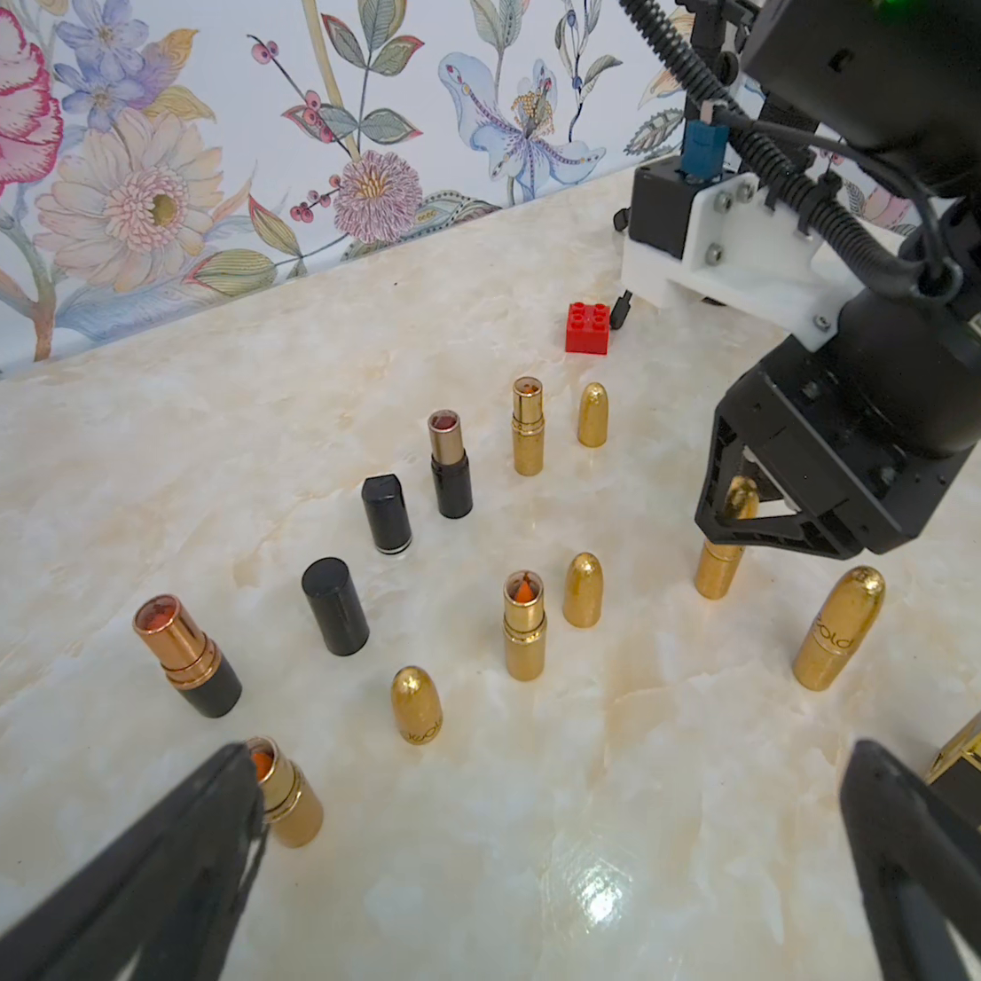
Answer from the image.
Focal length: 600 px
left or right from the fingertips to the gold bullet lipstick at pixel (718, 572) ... right
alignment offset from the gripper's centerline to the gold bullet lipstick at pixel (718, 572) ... 3 in to the right and 4 in down
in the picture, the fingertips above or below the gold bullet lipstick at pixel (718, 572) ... below
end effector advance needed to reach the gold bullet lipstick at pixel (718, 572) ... 7 in
